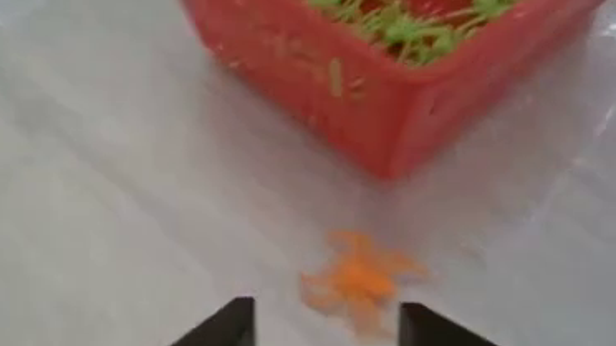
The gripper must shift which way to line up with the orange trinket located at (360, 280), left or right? The answer is right.
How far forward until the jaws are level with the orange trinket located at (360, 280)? 4.1 cm ahead.
